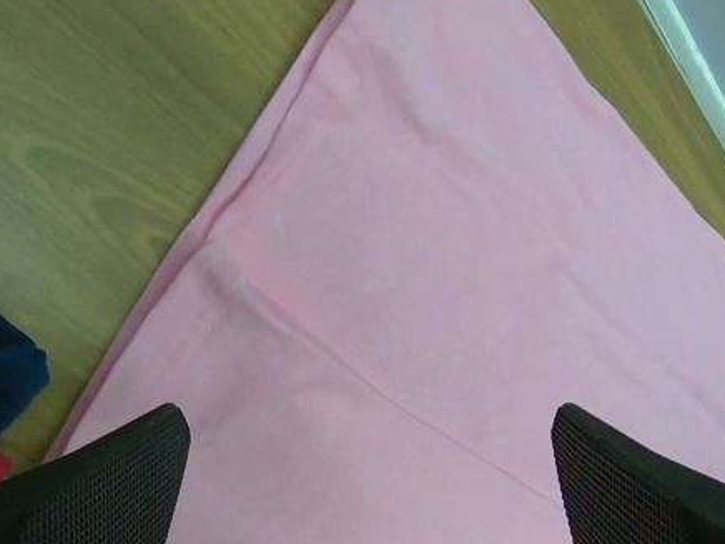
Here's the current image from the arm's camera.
[request] A puck slides from the white strip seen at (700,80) horizontally toward the left border of the image. Will it go over the image's central vertical line?
[reply] Yes.
[request] Which direction, left or right, do you sweep the white strip to get it closer to the gripper, as the camera sees it?
[reply] Left.
